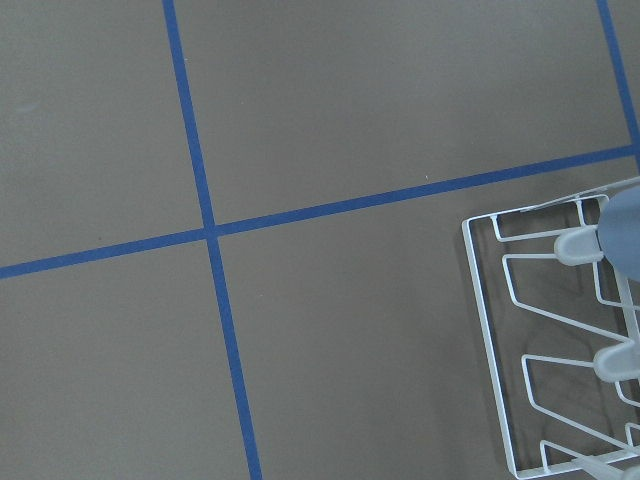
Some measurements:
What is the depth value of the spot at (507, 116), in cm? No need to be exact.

43

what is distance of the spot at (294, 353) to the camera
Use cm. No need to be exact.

41

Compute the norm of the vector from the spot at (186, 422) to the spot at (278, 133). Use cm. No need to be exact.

27

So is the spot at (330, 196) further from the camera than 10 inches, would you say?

Yes

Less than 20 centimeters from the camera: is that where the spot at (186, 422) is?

No

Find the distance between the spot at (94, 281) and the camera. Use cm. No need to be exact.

42

